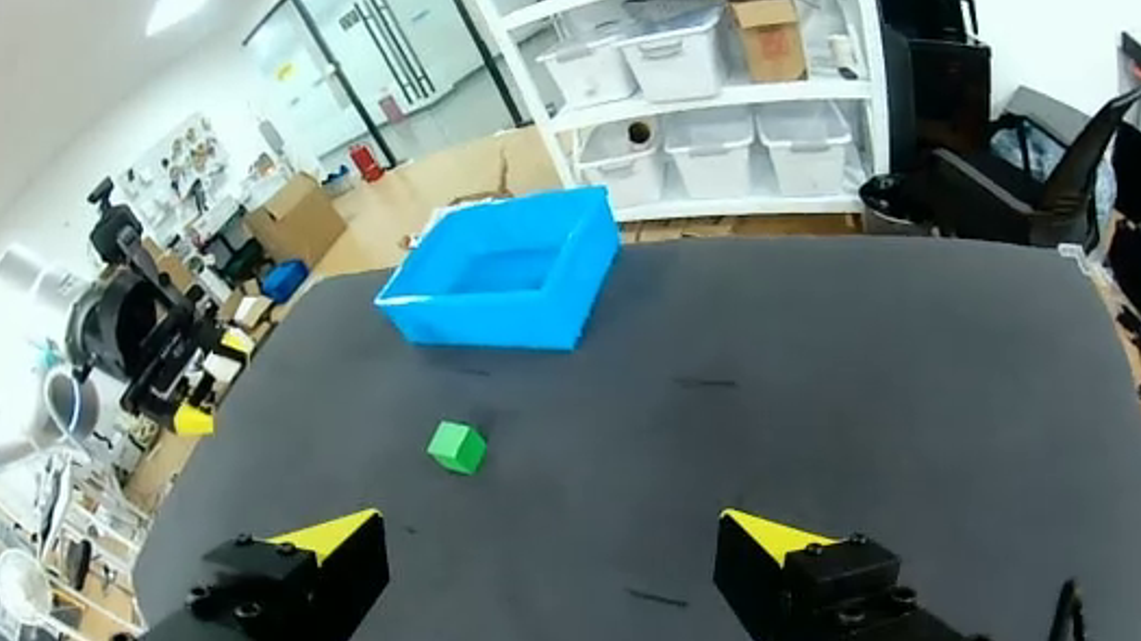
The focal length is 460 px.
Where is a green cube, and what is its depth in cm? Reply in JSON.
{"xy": [457, 446], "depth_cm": 34.5}
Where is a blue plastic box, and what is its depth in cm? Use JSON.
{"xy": [511, 272], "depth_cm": 53.0}
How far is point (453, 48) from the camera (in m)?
2.927
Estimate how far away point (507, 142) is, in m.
3.107
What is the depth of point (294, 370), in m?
0.595
